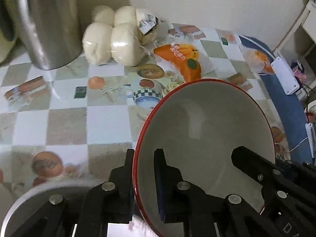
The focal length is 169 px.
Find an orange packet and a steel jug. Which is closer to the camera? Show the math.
Orange packet: at (182, 59), depth ≈ 29.2 cm
Steel jug: at (42, 13), depth ≈ 19.8 cm
Compare the depths: 19.8 < 29.2
Closer: steel jug
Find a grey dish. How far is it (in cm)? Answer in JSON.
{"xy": [34, 199], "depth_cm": 13.7}
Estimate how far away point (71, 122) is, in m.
0.245
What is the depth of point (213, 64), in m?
0.357
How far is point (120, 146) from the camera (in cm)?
24.1
